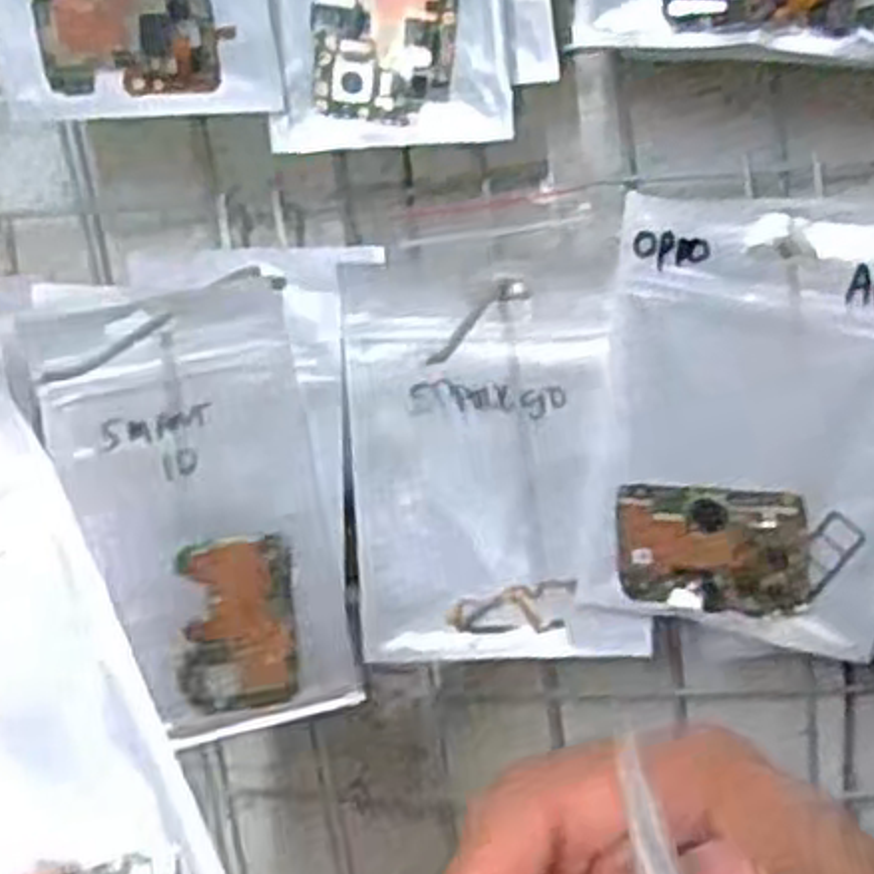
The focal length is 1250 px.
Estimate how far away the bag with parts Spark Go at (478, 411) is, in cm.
44.5
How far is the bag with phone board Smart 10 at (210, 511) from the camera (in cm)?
44.1
